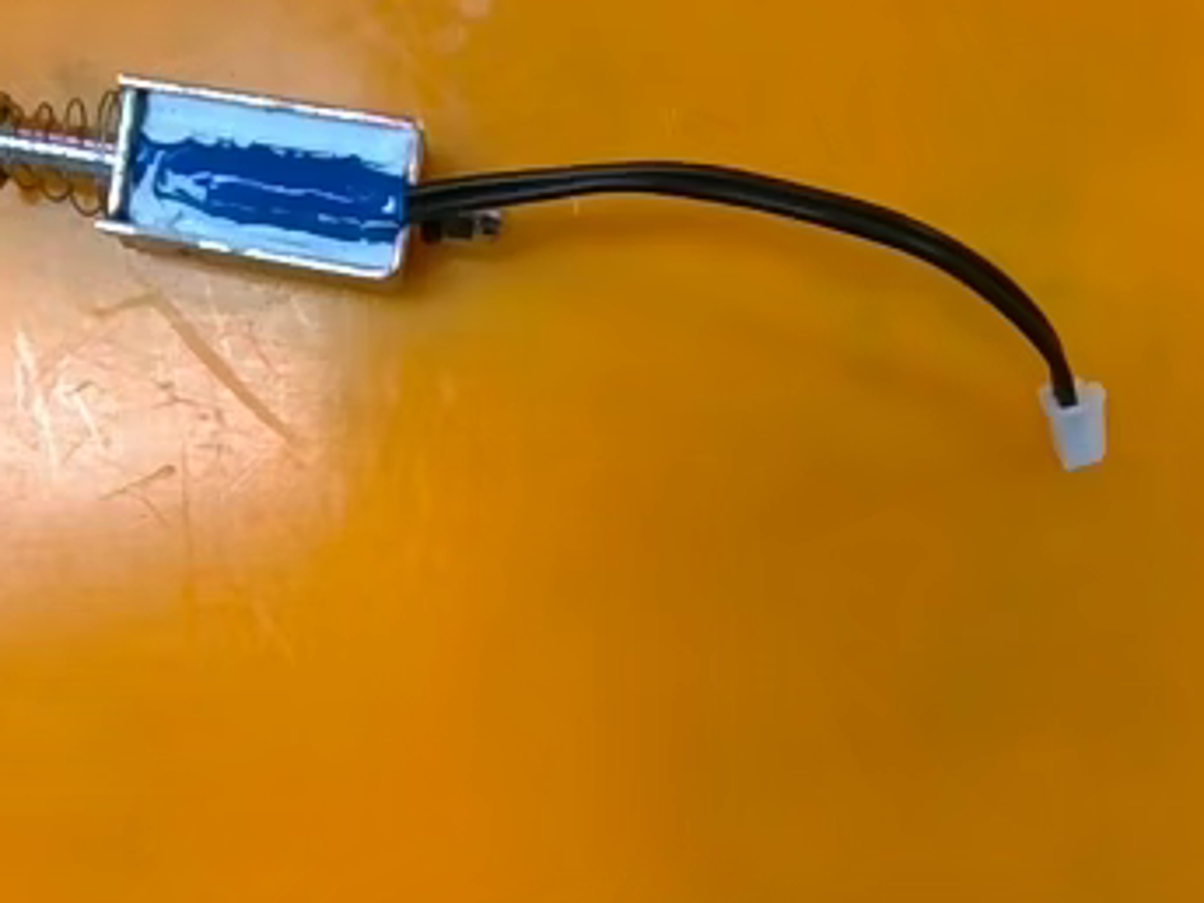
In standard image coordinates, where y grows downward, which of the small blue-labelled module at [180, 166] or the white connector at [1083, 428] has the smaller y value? the small blue-labelled module
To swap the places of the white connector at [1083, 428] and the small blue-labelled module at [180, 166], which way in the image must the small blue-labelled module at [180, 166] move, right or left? right
